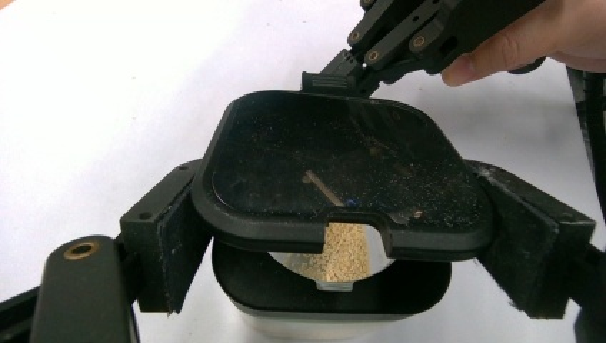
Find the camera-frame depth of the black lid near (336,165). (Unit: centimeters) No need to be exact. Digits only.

8

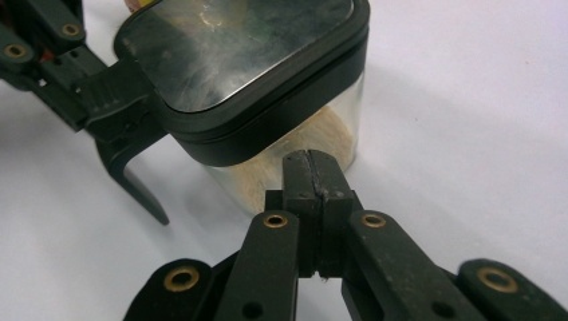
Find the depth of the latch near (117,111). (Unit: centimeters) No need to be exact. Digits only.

10

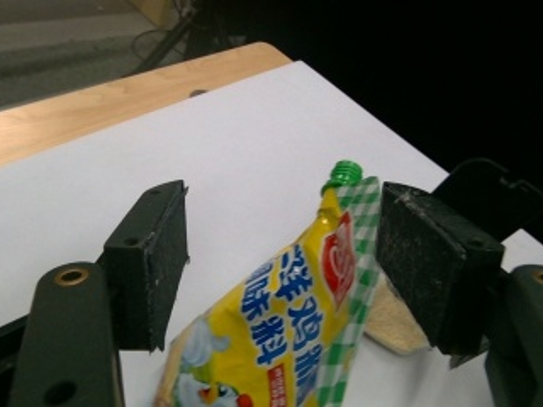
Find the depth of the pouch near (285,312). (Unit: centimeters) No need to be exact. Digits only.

18

